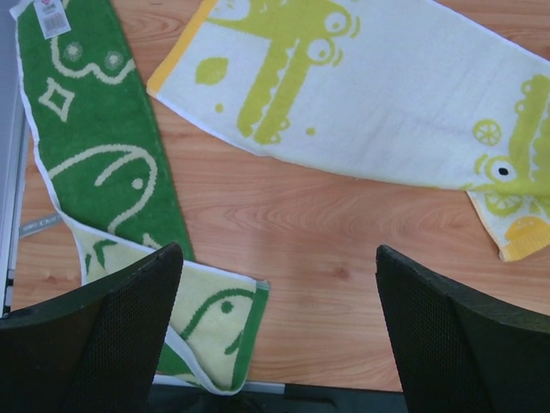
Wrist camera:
**gripper pushed 21 centimetres where it points... still short of the white tag? Yes or no?**
yes

**Could you estimate how far the yellow hem at [155, 82] is from the fingertips of the gripper? [cm]**
29.2 centimetres

**How far apart sideways are the gripper tips and the white tag, and in what direction? [cm]**
25.1 centimetres left

